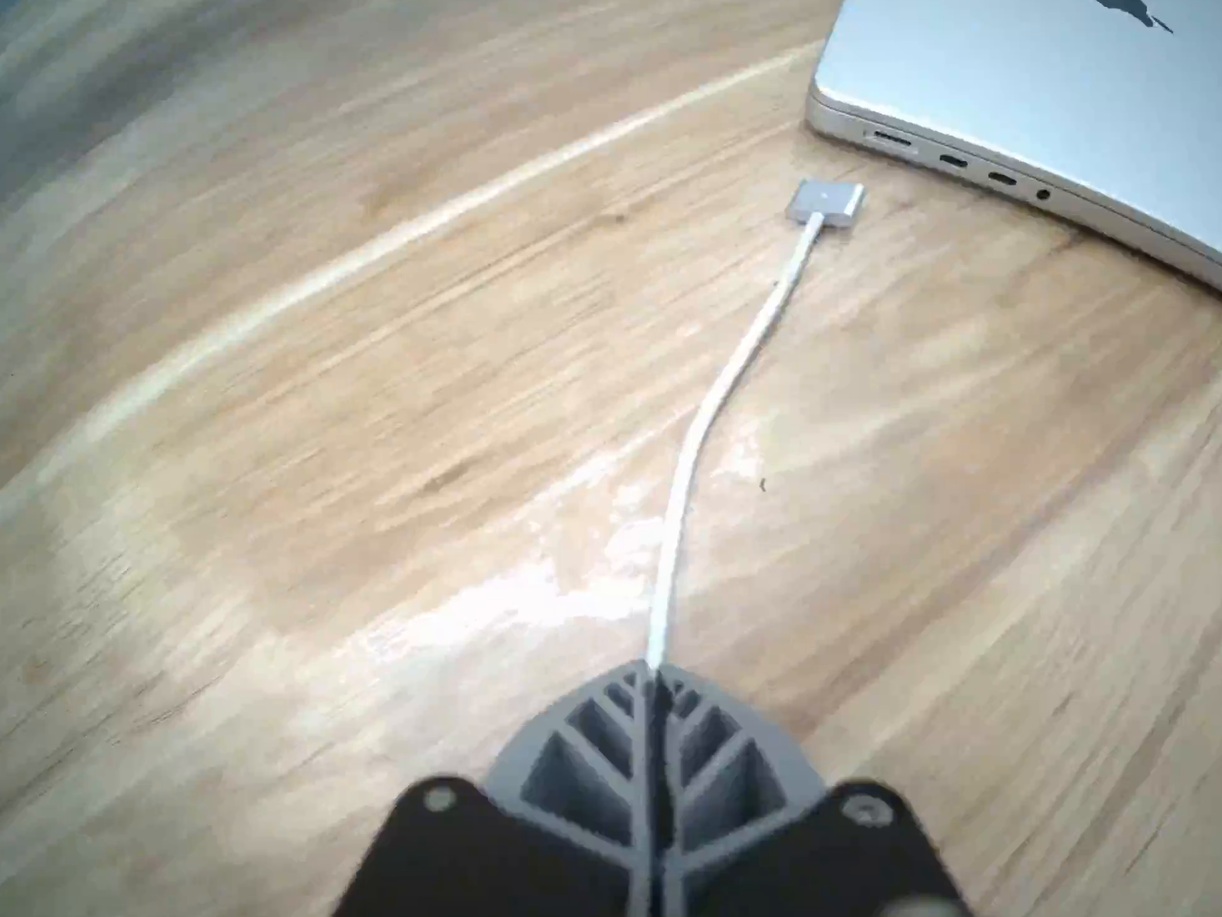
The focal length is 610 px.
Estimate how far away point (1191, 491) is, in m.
0.138
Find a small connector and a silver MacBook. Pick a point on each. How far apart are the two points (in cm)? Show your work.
Small connector: pixel (839, 201), depth ≈ 16.0 cm
Silver MacBook: pixel (1029, 50), depth ≈ 17.3 cm
Offset in the image plane ≈ 10.4 cm
Depth offset = 17.3 - 16.0 = 1.3 cm
Straight-line distance = √(offset in the image plane² + depth offset²) = √(10.4² + 1.3²) = 10.5 cm
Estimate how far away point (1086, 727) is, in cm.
11.9
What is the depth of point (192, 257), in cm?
15.9
